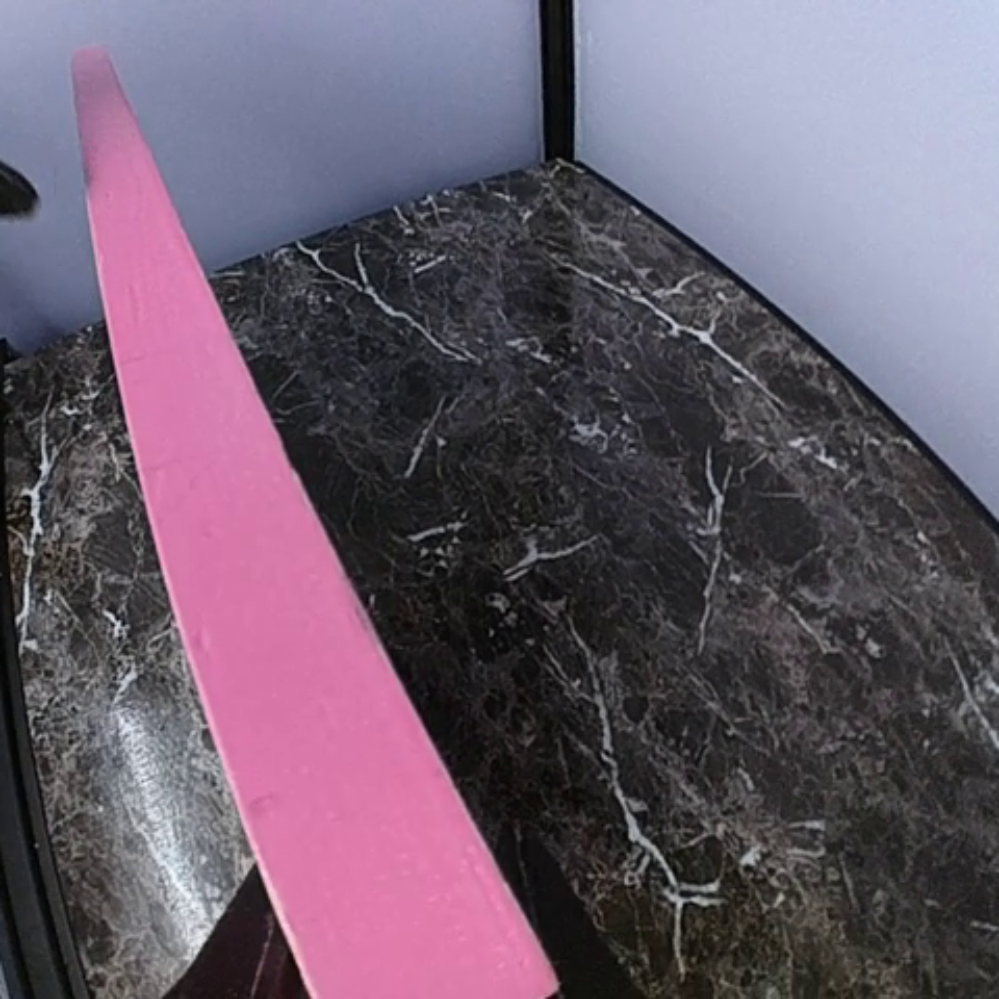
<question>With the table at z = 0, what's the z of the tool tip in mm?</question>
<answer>299</answer>
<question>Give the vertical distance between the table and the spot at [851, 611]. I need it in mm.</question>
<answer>0</answer>
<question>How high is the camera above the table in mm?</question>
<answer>404</answer>
